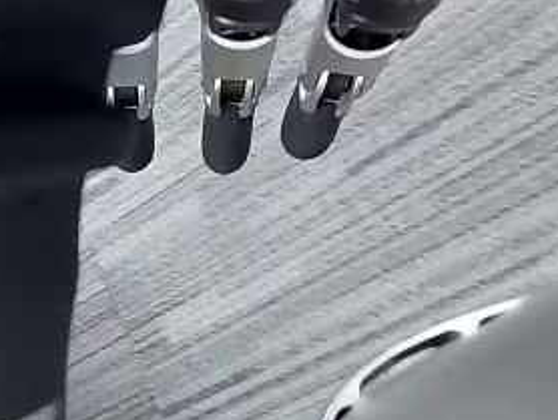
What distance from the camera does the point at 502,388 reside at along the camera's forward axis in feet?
0.492

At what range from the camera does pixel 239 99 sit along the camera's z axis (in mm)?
205

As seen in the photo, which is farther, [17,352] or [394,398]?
[394,398]

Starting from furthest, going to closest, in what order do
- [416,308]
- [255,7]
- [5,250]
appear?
[416,308], [255,7], [5,250]

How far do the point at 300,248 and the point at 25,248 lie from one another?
55.7 centimetres

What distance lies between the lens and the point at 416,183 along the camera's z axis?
1.921ft

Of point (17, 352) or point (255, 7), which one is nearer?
point (17, 352)

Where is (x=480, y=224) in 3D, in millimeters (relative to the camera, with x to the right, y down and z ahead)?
(164, 15, 566)

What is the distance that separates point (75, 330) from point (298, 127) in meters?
0.521

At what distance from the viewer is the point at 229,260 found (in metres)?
0.618

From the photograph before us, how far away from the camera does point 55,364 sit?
2.12 inches

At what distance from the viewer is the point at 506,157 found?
0.571 m

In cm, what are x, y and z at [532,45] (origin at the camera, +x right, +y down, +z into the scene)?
(20.1, -13.1, 58.7)

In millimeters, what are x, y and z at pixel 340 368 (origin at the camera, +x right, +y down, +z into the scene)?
(56, 146, 567)

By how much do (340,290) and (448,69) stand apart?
0.698 feet

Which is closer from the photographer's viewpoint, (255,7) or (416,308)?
(255,7)

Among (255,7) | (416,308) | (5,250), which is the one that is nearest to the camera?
(5,250)

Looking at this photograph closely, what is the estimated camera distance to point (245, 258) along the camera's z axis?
2.018 feet

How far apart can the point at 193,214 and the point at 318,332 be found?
0.589ft

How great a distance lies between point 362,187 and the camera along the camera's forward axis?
600 millimetres

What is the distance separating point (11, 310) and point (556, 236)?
0.555 m

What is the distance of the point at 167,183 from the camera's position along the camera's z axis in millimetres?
657
